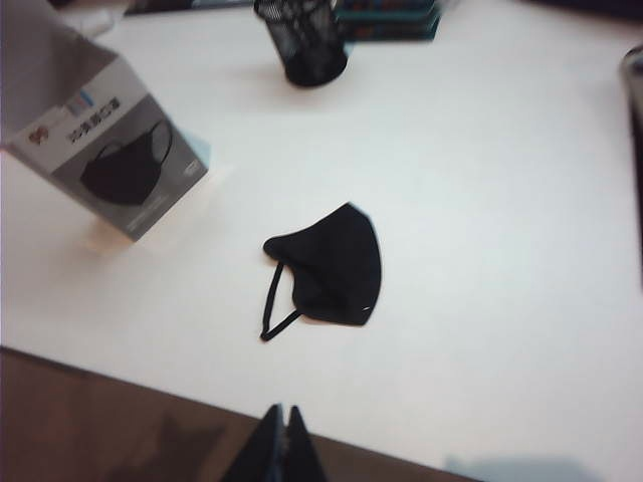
Query: Work out how far the surface at (x=97, y=276) is from the camera's viewpoint.
Result: It's about 50.2 cm away.
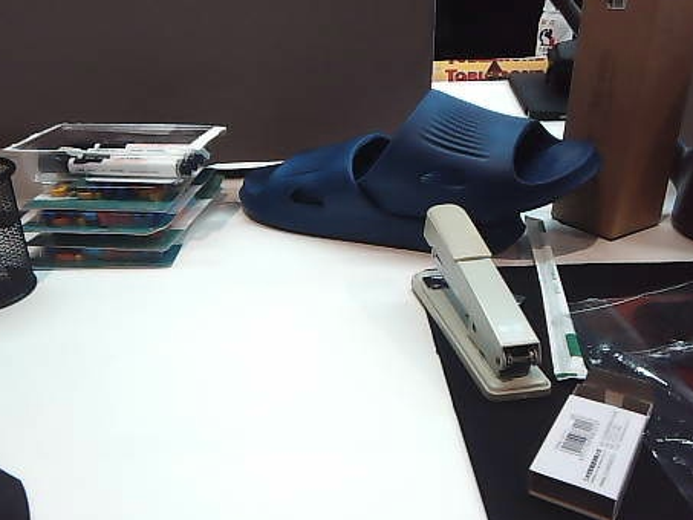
Query: Work out how far the stapler at (x=478, y=302) is from the camera's viewpoint.
Result: It's about 41.2 cm away.
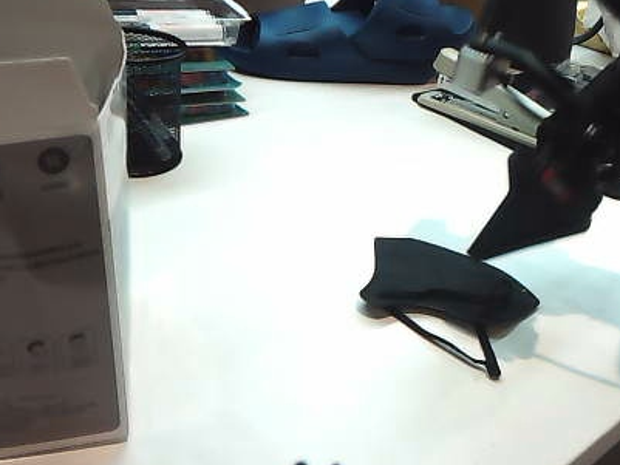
Query: Work out how far the mask at (x=446, y=285) is from the camera's viewpoint.
Result: It's about 48.2 cm away.
